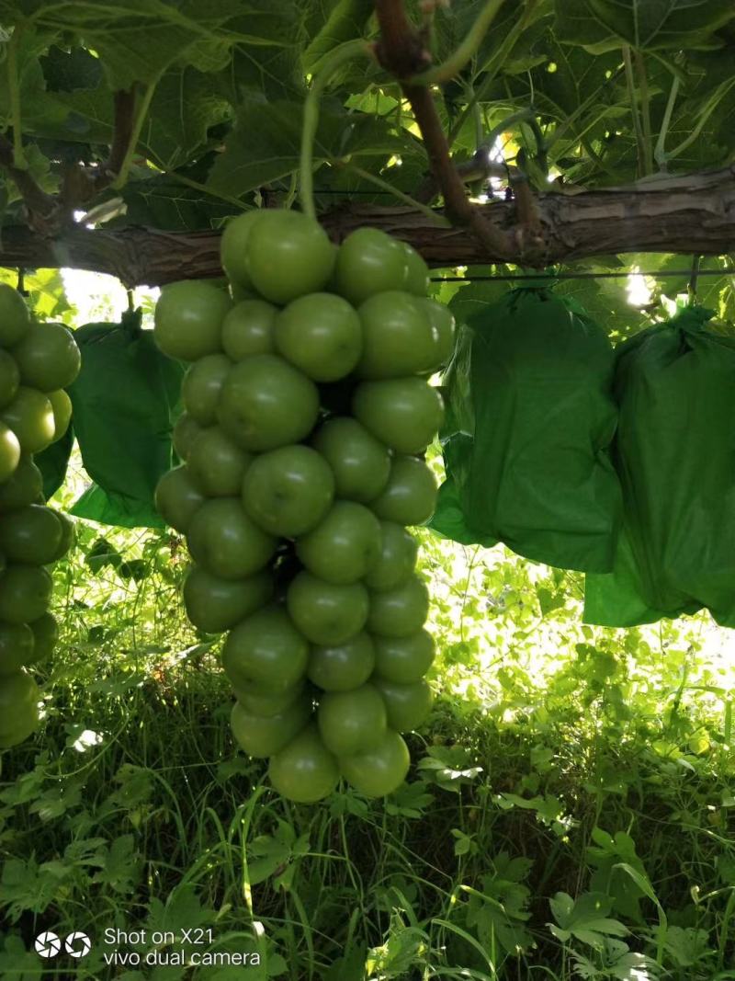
Report the depth value at the plastic grape bag at [532, 434].
=> 80.8 cm
How far away does the grape stem at [314, 115] sit from the point where this was shot?
=> 53.0 cm
Find the real distance, not the image one, between the large green grape bunch at [308, 489] and the grape stem at [314, 115].
=> 15.7 cm
Let me know the depth of pixel [141, 339].
=> 90.0 cm
